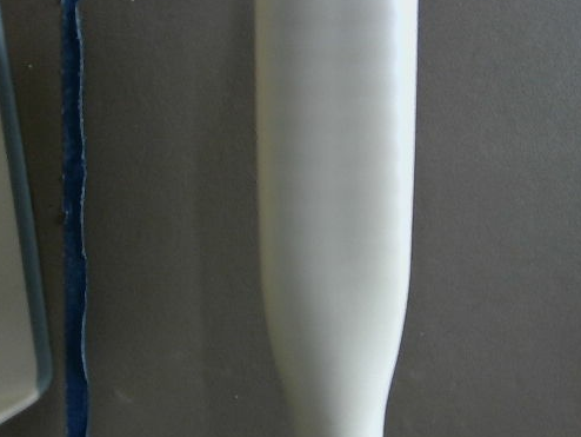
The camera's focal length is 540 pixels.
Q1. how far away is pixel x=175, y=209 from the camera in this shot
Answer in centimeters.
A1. 22.8

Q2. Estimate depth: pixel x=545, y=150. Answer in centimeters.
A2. 22.5

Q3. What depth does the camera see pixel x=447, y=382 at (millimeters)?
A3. 237

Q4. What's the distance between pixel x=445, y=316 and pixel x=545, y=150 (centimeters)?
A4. 8.1

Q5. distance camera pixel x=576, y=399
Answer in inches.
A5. 9.4

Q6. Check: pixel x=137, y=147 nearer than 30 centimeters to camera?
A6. Yes

